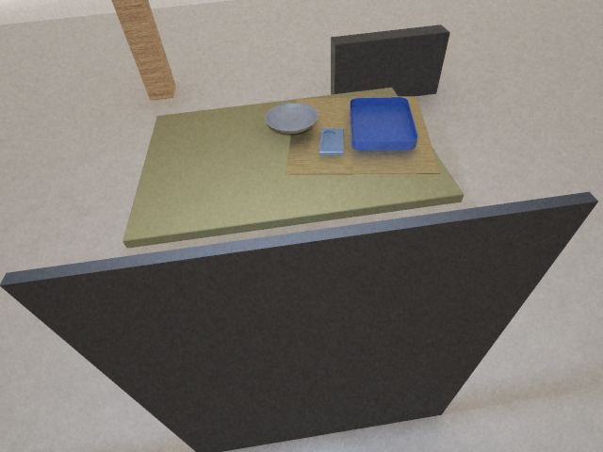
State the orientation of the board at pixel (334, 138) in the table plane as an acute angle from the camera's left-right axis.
85°
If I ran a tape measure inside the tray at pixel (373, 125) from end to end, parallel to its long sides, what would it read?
0.23 m
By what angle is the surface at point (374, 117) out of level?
0°
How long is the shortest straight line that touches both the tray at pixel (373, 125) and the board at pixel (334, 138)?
0.02 m
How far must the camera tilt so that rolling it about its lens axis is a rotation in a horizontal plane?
43°
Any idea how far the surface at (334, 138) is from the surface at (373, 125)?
0.13 m
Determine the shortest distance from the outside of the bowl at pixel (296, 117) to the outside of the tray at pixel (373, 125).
0.09 m
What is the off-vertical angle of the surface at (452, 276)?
0°
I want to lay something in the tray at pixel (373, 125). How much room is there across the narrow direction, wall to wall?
0.17 m
